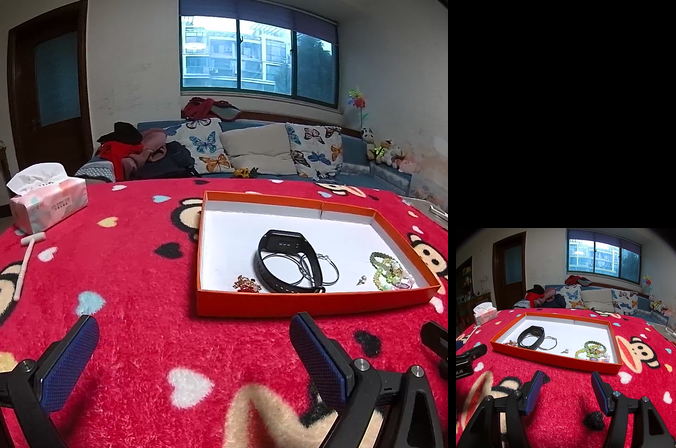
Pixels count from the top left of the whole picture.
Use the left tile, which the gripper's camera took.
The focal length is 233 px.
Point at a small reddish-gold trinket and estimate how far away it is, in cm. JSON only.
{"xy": [245, 284], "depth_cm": 21.0}
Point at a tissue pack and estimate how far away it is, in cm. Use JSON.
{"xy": [48, 200], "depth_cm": 29.5}
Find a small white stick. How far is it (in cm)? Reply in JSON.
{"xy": [25, 261], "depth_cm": 23.7}
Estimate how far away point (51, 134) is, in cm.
179.3
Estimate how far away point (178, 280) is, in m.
0.224
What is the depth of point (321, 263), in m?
0.237
